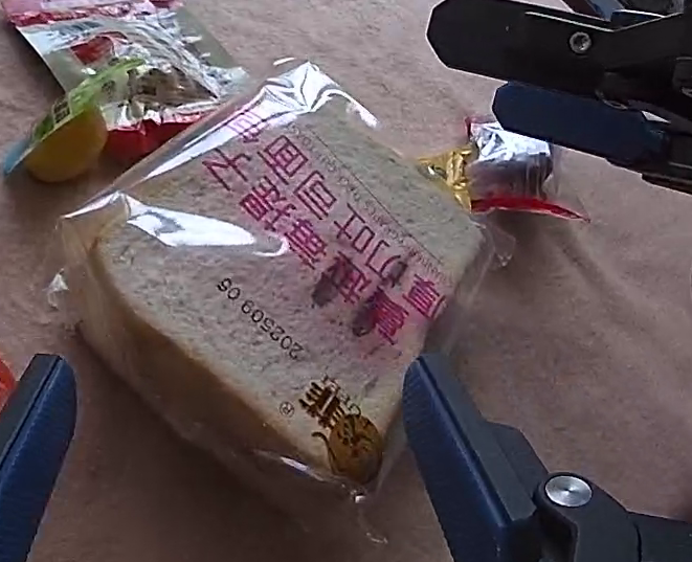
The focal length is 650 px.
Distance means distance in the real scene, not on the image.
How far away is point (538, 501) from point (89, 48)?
0.648ft

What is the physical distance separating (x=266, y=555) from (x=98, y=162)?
0.123 metres

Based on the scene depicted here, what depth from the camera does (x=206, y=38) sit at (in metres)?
0.238

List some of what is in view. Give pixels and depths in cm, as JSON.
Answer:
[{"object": "yellow jelly cup", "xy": [70, 147], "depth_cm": 16.4}, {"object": "small candy", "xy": [510, 167], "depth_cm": 24.2}, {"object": "red-edged snack pouch", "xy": [128, 52], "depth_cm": 20.3}]

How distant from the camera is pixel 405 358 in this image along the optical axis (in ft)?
0.501

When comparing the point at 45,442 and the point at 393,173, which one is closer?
the point at 45,442

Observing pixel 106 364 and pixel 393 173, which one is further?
pixel 393 173

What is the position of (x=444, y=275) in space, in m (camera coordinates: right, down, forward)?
(0.027, -0.001, 0.178)

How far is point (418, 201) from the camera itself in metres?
0.189

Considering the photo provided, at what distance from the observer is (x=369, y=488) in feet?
0.436

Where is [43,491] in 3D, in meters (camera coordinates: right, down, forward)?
(-0.048, 0.036, 0.094)

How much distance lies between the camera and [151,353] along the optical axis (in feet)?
0.419

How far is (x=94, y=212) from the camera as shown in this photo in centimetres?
12.8

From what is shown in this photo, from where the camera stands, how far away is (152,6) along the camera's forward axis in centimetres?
24.1

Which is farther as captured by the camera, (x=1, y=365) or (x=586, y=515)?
(x=1, y=365)

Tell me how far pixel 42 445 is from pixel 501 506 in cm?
7.2

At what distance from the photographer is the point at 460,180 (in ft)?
0.776

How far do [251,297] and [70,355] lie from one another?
50 mm
